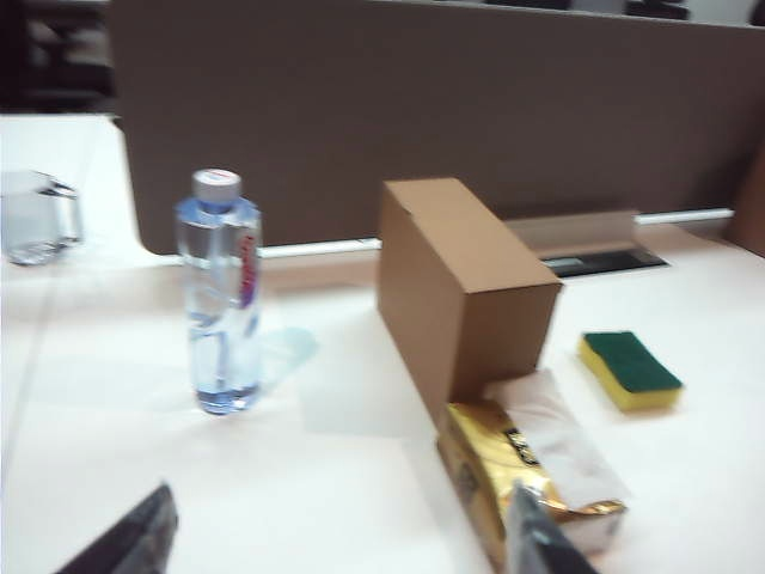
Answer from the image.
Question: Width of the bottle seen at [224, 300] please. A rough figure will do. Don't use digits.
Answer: six centimetres

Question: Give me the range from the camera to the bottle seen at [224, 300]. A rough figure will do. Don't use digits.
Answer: forty-six centimetres

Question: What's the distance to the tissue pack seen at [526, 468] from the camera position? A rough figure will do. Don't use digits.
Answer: forty-three centimetres

